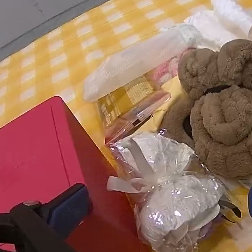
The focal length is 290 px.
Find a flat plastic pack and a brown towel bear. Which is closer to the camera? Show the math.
Flat plastic pack: pixel (136, 63), depth: about 31.1 cm
Brown towel bear: pixel (228, 109), depth: about 22.6 cm
Comparison: 22.6 < 31.1
Closer: brown towel bear
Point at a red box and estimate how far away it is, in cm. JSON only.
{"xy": [31, 164], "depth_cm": 17.6}
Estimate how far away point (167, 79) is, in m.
0.305
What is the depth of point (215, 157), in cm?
23.1
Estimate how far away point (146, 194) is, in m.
0.210
